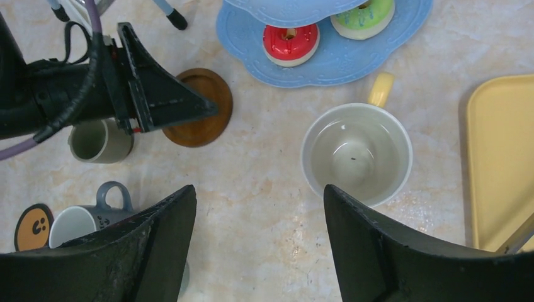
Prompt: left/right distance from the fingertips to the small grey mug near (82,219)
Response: left 20.4 cm

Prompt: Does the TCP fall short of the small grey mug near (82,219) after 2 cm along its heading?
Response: yes

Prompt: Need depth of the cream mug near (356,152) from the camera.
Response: 30.7 cm

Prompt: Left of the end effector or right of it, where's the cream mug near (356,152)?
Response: right

